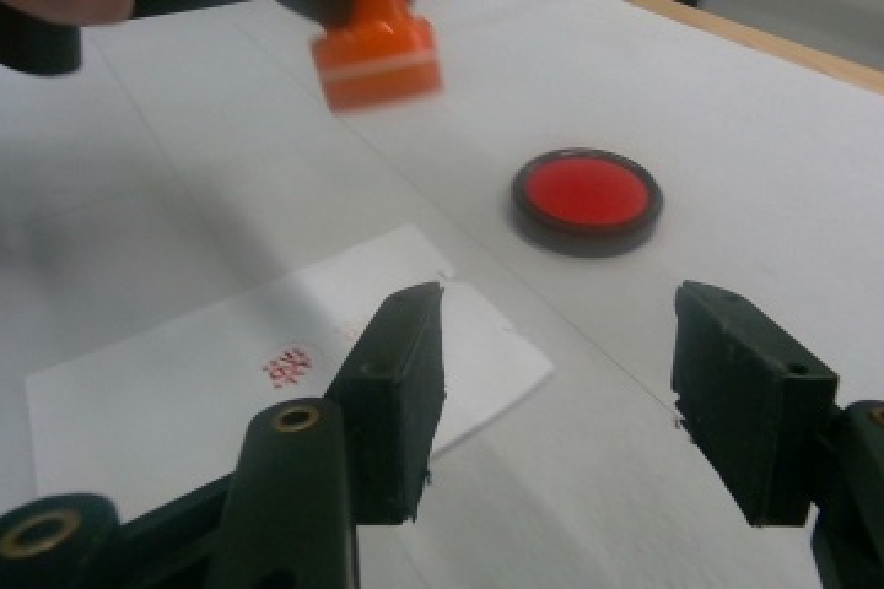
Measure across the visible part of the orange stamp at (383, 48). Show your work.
Physical span ≈ 2.5 cm
Endpoints: (315, 64), (432, 38)
Span in pixels = √((432 - 315)² + (64 - 38)²) = 120 px
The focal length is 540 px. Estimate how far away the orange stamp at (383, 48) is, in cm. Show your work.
Distance from the camera = focal length · physical span / span in pixels = 540 · 2.5 / 120 = 11.2 cm
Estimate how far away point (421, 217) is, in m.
0.246
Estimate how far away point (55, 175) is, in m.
0.263
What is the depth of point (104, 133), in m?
0.291
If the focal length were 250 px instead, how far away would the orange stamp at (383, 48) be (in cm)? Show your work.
Distance from the camera = focal length · physical span / span in pixels = 250 · 2.5 / 120 = 5.2 cm
